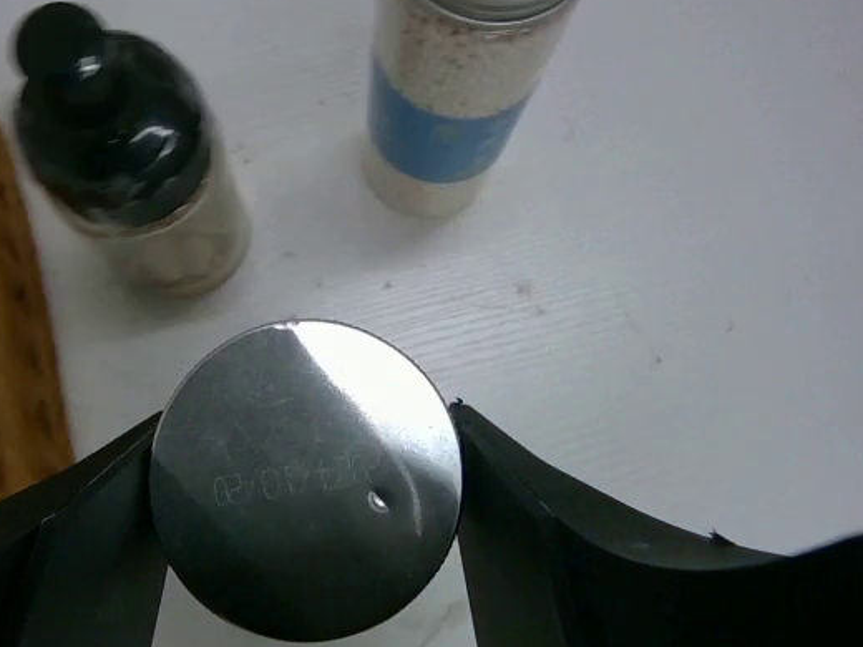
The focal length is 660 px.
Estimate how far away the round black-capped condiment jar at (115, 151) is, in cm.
19.4
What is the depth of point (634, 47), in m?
0.308
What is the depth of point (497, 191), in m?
0.293
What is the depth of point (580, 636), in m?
0.067
